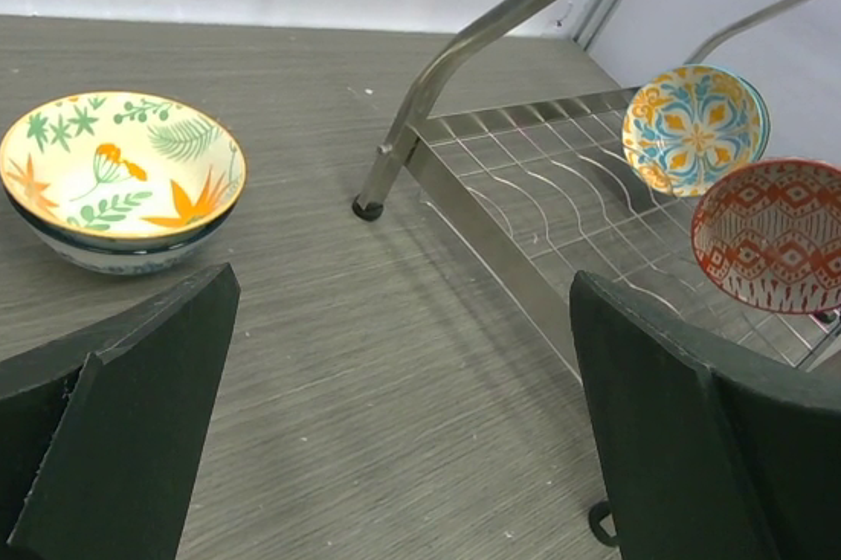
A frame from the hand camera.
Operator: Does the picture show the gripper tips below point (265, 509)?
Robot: No.
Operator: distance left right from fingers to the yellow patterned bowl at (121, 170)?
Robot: Left by 177 mm.
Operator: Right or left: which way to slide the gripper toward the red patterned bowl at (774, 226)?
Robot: Right.
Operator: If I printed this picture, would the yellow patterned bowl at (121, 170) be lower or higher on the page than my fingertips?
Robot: Higher.
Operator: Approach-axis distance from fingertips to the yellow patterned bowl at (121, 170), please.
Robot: 171 mm.
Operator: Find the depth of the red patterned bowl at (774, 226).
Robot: 428 mm.
